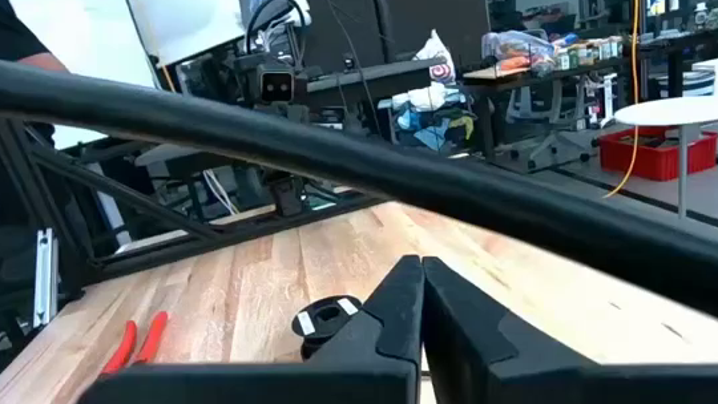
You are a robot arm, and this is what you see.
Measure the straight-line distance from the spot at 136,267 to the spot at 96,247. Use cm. 9.9 cm.
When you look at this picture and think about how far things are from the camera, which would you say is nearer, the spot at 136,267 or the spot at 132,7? The spot at 136,267.
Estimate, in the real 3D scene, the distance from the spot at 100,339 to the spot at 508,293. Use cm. 47.9 cm.
